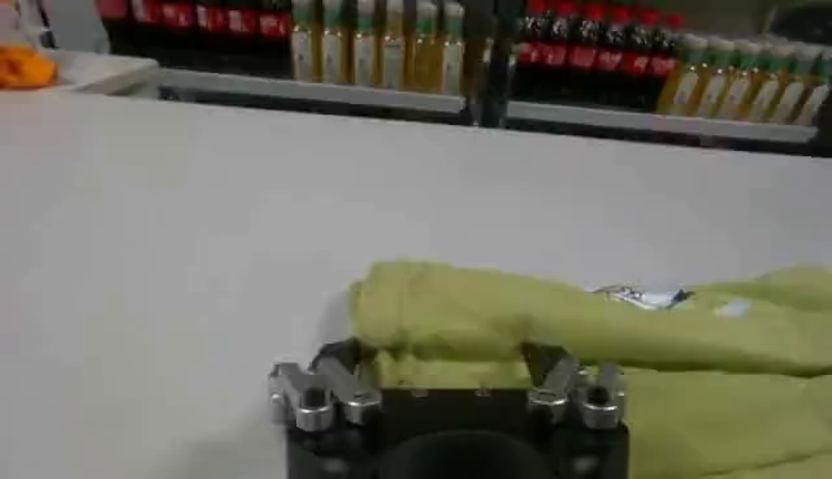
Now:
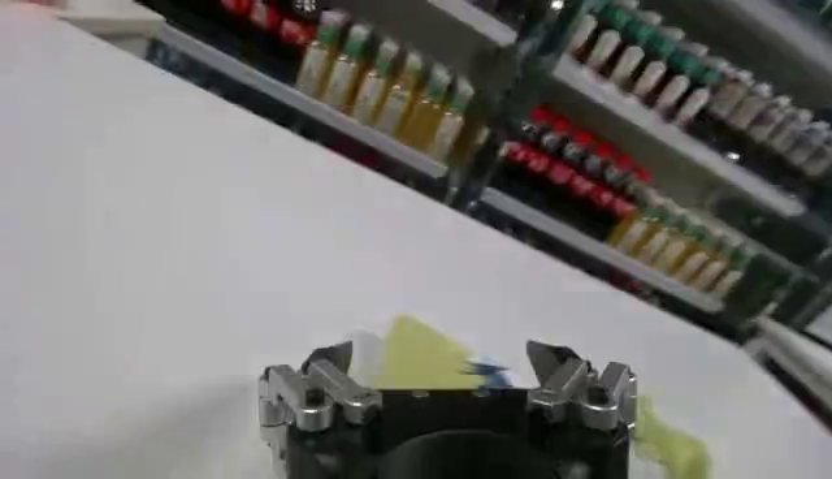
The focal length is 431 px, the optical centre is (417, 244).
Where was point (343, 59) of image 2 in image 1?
[328, 32]
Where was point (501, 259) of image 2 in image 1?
[537, 157]
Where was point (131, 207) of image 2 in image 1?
[175, 216]
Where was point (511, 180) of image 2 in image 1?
[533, 84]
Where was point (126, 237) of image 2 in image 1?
[178, 240]
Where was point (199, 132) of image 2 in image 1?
[214, 140]
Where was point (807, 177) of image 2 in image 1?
out of view
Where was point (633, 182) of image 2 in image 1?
[667, 35]
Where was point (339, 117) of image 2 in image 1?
[344, 90]
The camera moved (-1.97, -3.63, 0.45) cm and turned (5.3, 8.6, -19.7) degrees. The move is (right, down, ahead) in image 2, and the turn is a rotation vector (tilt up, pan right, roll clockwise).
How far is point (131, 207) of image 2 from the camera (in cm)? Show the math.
Same point in image 1: (175, 216)
Lens distortion: small
Without the rotation = (175, 216) rotated by (-5.3, -8.6, 19.7) degrees = (106, 156)
Shift in y = 156 - 207 = -51 px
Pixels from centre = 156 - 244 = -88 px
Depth = (focal length * move down - pixels from centre * move ahead) / shift = (431 * (-3.63) - (-88) * 0.45) / (-51) = (-1564.53 - (-39.6)) / (-51) = -1524.93 / (-51) = 29.9 cm
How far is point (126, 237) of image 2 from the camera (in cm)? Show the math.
Same point in image 1: (178, 240)
Lens distortion: small
Without the rotation = (178, 240) rotated by (-5.3, -8.6, 19.7) degrees = (98, 181)
Shift in y = 181 - 237 = -56 px
Pixels from centre = 181 - 244 = -63 px
Depth = (focal length * move down - pixels from centre * move ahead) / shift = (431 * (-3.63) - (-63) * 0.45) / (-56) = (-1564.53 - (-28.35)) / (-56) = -1536.18 / (-56) = 27.4 cm
